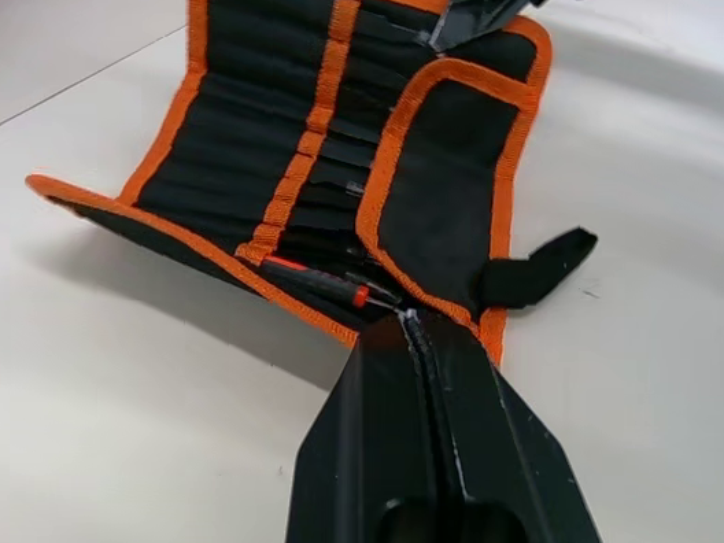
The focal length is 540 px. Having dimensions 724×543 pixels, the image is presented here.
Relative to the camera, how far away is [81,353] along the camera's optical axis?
6.78 inches

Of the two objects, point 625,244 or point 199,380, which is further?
point 625,244

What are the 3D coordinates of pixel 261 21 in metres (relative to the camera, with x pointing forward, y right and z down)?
(0.242, -0.045, -0.112)

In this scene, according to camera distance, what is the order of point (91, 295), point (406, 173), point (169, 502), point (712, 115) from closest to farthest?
point (169, 502) < point (91, 295) < point (406, 173) < point (712, 115)

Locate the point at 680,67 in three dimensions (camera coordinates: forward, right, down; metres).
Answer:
(0.350, 0.207, -0.132)

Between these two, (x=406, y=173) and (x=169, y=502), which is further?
(x=406, y=173)

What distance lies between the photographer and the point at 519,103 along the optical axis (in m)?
0.243

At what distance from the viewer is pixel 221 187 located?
0.736 ft

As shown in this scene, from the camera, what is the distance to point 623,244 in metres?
0.227

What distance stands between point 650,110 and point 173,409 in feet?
0.980

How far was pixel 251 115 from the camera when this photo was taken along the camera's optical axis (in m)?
0.251

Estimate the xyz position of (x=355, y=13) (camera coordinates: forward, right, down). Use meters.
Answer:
(0.235, -0.003, -0.112)

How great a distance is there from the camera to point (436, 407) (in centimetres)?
6.7

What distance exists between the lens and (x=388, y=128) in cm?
24.7

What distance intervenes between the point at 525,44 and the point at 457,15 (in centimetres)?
3.3

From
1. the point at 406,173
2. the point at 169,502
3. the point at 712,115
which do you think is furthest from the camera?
the point at 712,115

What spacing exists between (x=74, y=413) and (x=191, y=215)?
86 millimetres

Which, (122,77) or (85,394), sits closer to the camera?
(85,394)

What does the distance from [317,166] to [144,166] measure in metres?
0.074

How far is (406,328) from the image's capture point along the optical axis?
86mm

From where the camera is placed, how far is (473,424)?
65 mm

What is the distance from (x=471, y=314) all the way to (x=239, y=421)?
0.295 ft

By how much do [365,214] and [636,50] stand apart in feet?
0.874
